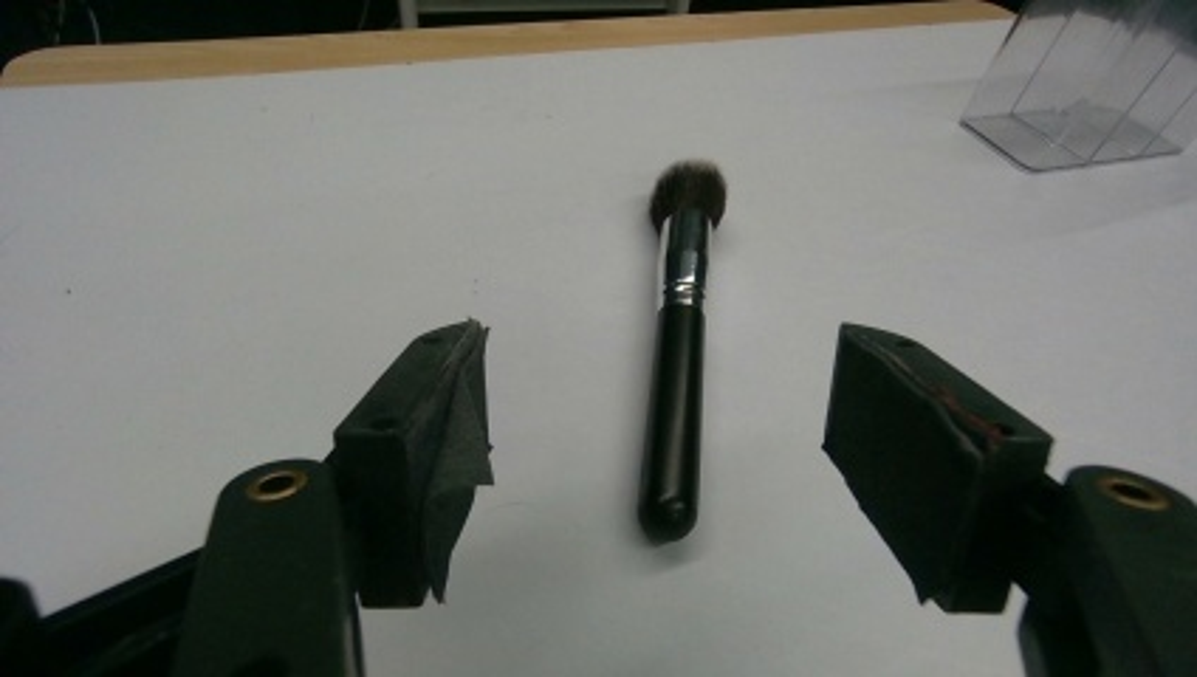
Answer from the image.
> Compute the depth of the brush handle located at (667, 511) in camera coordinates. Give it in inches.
6.4
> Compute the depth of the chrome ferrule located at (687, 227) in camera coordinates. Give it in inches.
9.2
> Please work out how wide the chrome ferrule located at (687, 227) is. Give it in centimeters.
1.6
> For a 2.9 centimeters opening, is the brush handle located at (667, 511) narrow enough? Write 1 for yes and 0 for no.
1
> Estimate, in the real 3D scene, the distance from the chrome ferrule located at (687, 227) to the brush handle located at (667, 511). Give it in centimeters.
11.6
